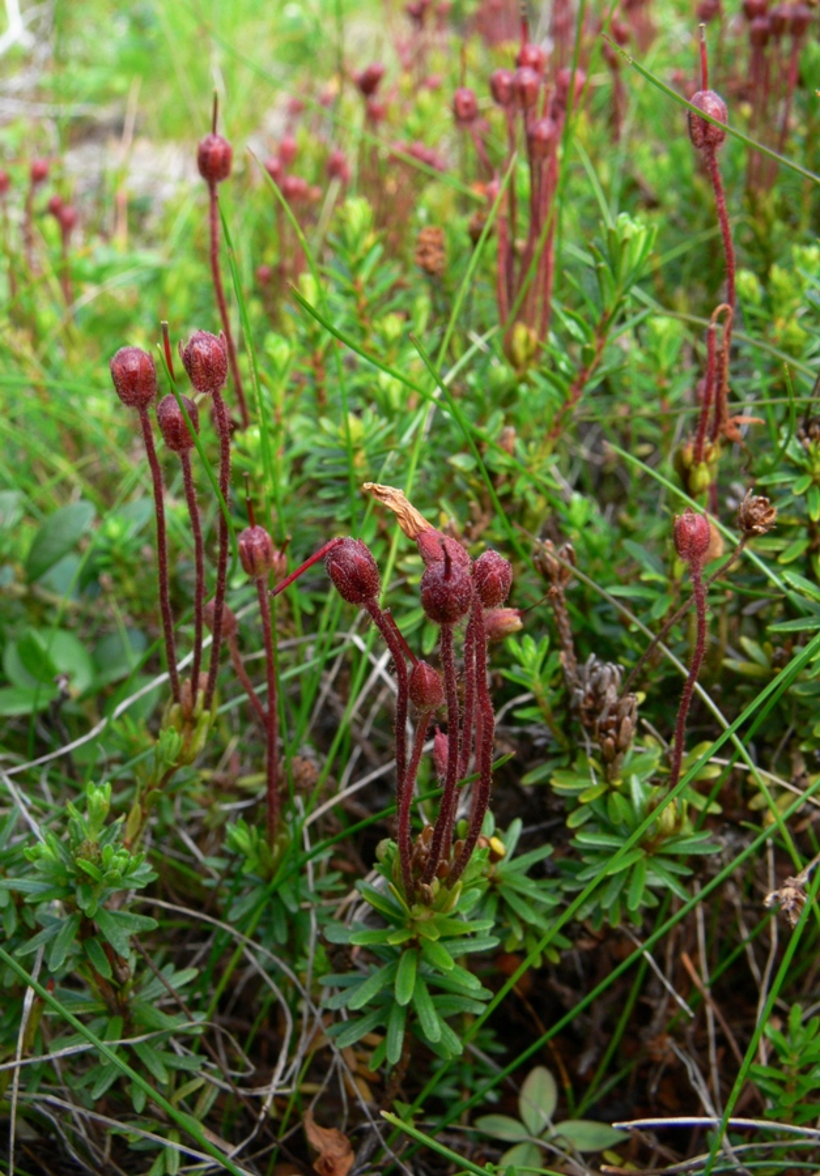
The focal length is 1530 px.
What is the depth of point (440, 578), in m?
0.113
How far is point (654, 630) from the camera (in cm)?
15.3
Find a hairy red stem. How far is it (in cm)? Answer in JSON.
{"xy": [161, 549], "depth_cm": 13.3}
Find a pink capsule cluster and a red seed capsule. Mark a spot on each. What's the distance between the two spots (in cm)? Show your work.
Pink capsule cluster: pixel (434, 687), depth ≈ 12.1 cm
Red seed capsule: pixel (446, 591), depth ≈ 11.3 cm
Gap in the image plane ≈ 0.8 cm
Depth gap = 12.1 - 11.3 = 0.8 cm
Distance = sqrt(gap in the image plane^2 + depth gap^2) = sqrt(0.8^2 + 0.8^2) = 1.1 cm
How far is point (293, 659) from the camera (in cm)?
17.1
